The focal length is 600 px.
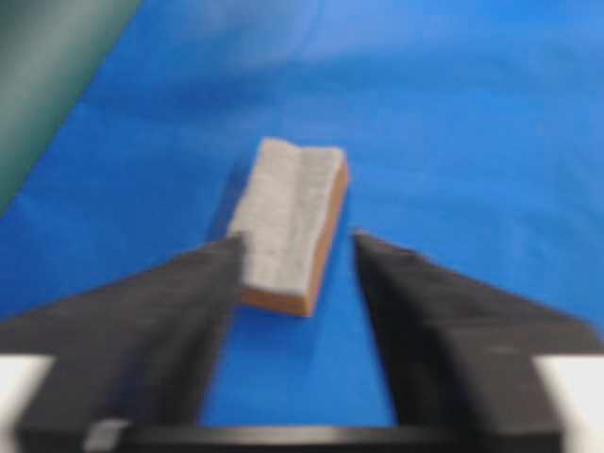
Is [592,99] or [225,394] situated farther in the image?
[592,99]

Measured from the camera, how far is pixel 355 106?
432 millimetres

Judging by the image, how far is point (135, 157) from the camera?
16.34 inches

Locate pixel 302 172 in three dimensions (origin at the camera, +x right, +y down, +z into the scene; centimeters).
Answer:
(0.6, -2.9, 35.2)

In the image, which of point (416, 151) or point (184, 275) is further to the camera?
point (416, 151)

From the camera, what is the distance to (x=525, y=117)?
0.412 metres

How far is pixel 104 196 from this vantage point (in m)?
0.396

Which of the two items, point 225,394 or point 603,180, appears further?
point 603,180

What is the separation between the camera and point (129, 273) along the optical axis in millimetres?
358

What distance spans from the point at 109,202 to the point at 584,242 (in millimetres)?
294

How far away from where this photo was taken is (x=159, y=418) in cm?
8.7

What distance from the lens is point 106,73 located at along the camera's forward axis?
0.470m

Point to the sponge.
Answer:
(288, 225)

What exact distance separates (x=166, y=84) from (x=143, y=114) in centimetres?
3.4

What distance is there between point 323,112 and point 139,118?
134 mm

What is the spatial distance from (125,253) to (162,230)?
27mm

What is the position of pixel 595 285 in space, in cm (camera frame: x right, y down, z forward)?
(16.9, 3.5, 33.2)

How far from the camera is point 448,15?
0.485 metres
